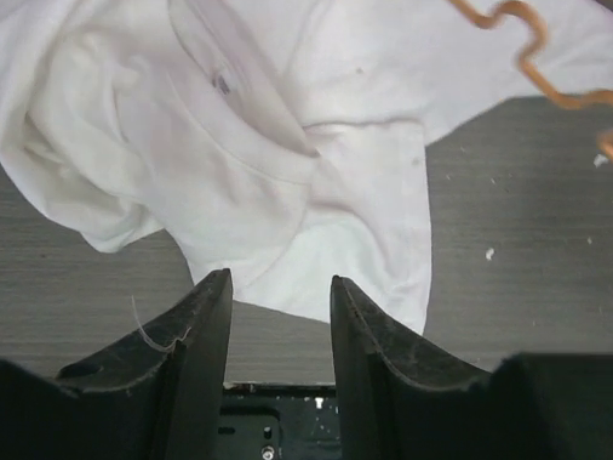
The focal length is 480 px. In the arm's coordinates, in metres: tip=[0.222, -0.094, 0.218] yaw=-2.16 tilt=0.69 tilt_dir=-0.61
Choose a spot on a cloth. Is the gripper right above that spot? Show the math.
Cloth: pixel (250, 102)
Spot straight below the gripper: (275, 211)
Gap right in the picture ~ -0.016 m
Gap up in the picture ~ 0.064 m
Picture right, in the arm's axes = (cos(yaw), sin(yaw)) = (cos(-2.16), sin(-2.16)) = (-0.556, -0.831)
Picture up, in the arm's axes = (-sin(yaw), cos(yaw)) = (0.831, -0.556)
Move = gap right * picture right + gap up * picture up = -0.016 * (-0.556, -0.831) + 0.064 * (0.831, -0.556) = (0.062, -0.022) m
New position = tip + move = (0.222, -0.094) + (0.062, -0.022) = (0.284, -0.116) m
Distance to move = sqrt(0.062**2 + (-0.022)**2) = 0.066 m
Lined up (within 0.02 m)? 0.066 >= 0.02, so no
